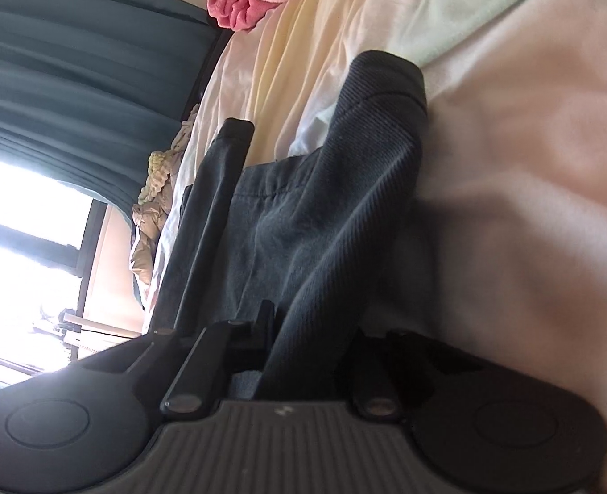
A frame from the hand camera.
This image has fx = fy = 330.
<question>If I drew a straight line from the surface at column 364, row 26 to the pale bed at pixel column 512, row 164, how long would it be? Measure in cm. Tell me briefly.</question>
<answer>Best guess: 15.2 cm.</answer>
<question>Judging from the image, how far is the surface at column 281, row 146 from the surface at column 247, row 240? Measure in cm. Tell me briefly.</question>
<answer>Looks like 8.1 cm.</answer>
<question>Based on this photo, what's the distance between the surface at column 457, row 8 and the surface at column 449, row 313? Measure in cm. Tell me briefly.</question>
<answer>About 12.8 cm apart.</answer>
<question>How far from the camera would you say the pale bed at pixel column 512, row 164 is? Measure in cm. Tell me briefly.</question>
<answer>8.1 cm or so.</answer>
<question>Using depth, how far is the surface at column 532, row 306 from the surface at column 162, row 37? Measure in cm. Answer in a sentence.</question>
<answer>It comes to 193.4 cm.</answer>
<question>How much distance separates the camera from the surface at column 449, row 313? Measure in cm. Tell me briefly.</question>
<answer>Roughly 9.3 cm.</answer>
